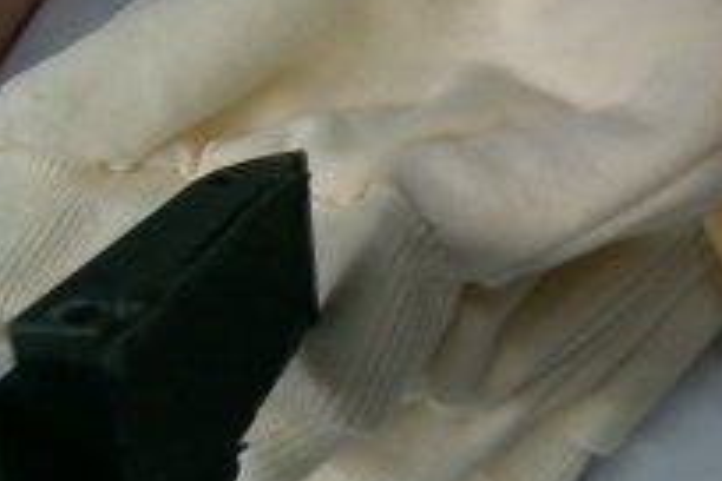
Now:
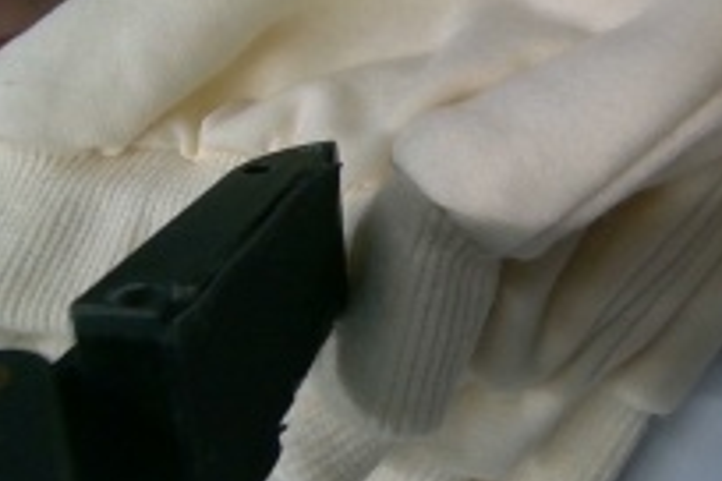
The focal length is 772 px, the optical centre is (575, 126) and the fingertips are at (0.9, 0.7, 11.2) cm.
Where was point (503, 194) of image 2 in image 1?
[487, 225]
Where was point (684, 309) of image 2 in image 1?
[630, 358]
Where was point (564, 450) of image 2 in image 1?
out of view
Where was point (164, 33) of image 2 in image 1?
[183, 65]
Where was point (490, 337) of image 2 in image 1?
[443, 358]
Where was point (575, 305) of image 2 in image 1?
[529, 339]
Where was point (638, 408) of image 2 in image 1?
[581, 446]
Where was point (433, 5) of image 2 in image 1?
[429, 63]
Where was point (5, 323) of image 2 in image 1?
out of view
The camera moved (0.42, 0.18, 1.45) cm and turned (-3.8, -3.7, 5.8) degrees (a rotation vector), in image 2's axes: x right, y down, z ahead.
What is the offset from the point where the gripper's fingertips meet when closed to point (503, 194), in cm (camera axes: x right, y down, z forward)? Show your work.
In image 1: (487, 225)
Lens distortion: small
Corrected for the turn = (487, 225) rotated by (3.8, 3.7, -5.8) degrees = (545, 179)
Disparity in x = 545 − 503 = 42 px
Pixels from centre = 545 − 575 = -30 px
Depth = (focal length × move right − pixels from centre × move ahead) / disparity = (772 × 0.42 − (-30) × 1.45) / 42 = (324.24 − (-43.5)) / 42 = 367.74 / 42 = 8.8 cm
Right of the camera = (x − centre x) × depth / focal length = (503 − 575) × 8.8 / 772 = -0.8 cm
Down from the camera = (y − centre y) × depth / focal length = (194 − 126) × 8.8 / 772 = 0.8 cm
From the fingertips = (right, down, depth) − fingertips = (-0.8, 0.8, 8.8) − (0.9, 0.7, 11.2) = (-1.7, 0.1, -2.4) cm
Between the fingers? yes
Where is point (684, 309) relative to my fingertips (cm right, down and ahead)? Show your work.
In image 1: (630, 358)
Lens distortion: small, but there's too little parallax to triangulate reliably
Depth by eye ≈ 10.6 cm
Right of the camera = (x − centre x) × depth / focal length = (684 − 575) × 10.6 / 772 = 1.5 cm
Down from the camera = (y − centre y) × depth / focal length = (309 − 126) × 10.6 / 772 = 2.5 cm
From the fingertips = (right, down, depth) − fingertips = (1.5, 2.5, 10.6) − (0.9, 0.7, 11.2) = (0.6, 1.8, -0.6) cm
Between the fingers? maybe
